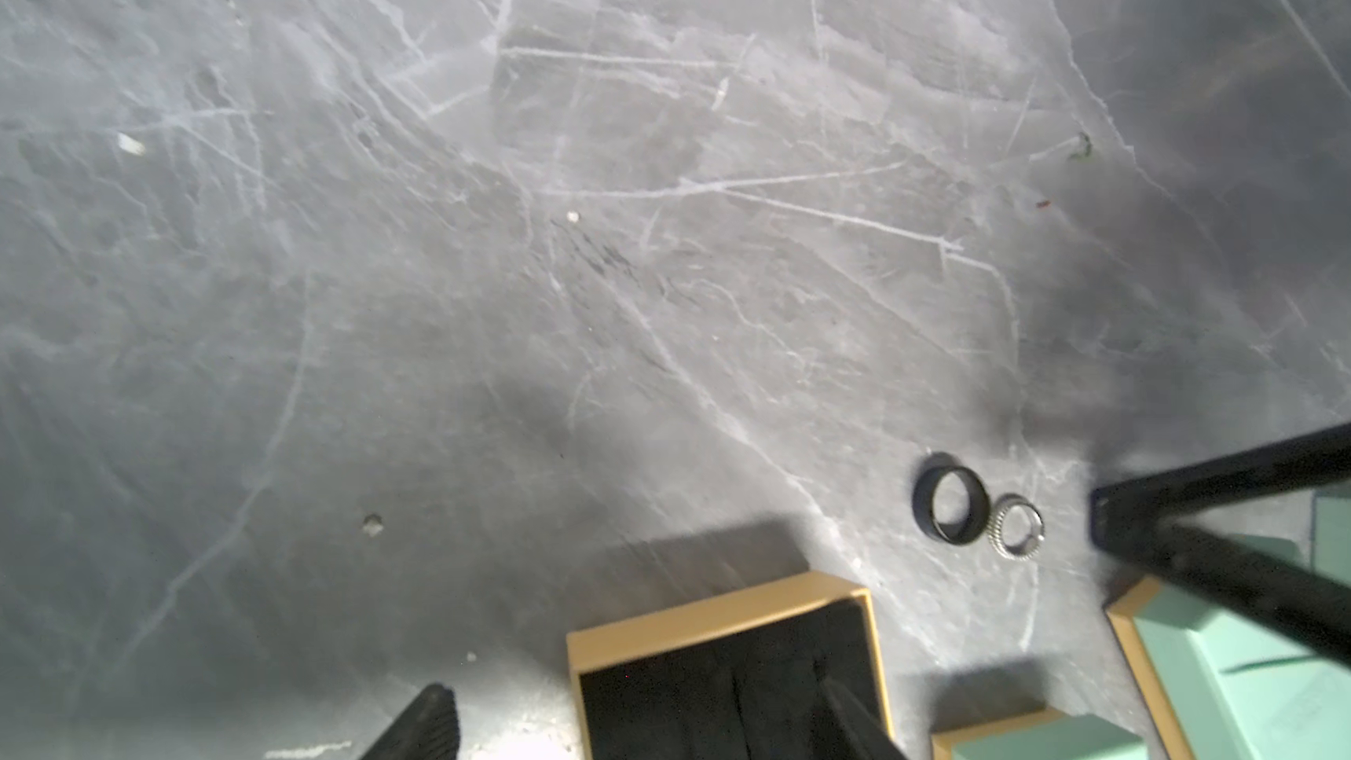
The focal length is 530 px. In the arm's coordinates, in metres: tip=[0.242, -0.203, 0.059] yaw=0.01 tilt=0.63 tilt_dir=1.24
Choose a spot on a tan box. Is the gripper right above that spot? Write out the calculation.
Tan box: at (697, 622)
Where the gripper would land: (610, 649)
Gap right in the image: about 0.022 m
Gap up in the image: about 0.005 m
Image right, in the arm's axes = (cos(yaw), sin(yaw)) = (cos(0.01), sin(0.01)) = (1.000, 0.010)
Image up, in the arm's axes = (-sin(yaw), cos(yaw)) = (-0.010, 1.000)
Move = gap right * image right + gap up * image up = 0.022 * (1.000, 0.010) + 0.005 * (-0.010, 1.000) = (0.022, 0.005) m
New position = tip + move = (0.242, -0.203) + (0.022, 0.005) = (0.264, -0.198) m
Distance to move = sqrt(0.022^2 + 0.005^2) = 0.023 m
Lined up (within 0.02 m)? 0.023 >= 0.02, so no
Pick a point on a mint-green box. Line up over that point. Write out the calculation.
Mint-green box: at (1273, 711)
Where the gripper would land: (610, 649)
Gap right in the image: about 0.194 m
Gap up in the image: about -0.025 m
Image right, in the arm's axes = (cos(yaw), sin(yaw)) = (cos(0.01), sin(0.01)) = (1.000, 0.010)
Image up, in the arm's axes = (-sin(yaw), cos(yaw)) = (-0.010, 1.000)
Move = gap right * image right + gap up * image up = 0.194 * (1.000, 0.010) + (-0.025) * (-0.010, 1.000) = (0.194, -0.023) m
New position = tip + move = (0.242, -0.203) + (0.194, -0.023) = (0.436, -0.226) m
Distance to move = sqrt(0.194^2 + (-0.023)^2) = 0.195 m
Lined up already (within 0.02 m)? 0.195 >= 0.02, so no
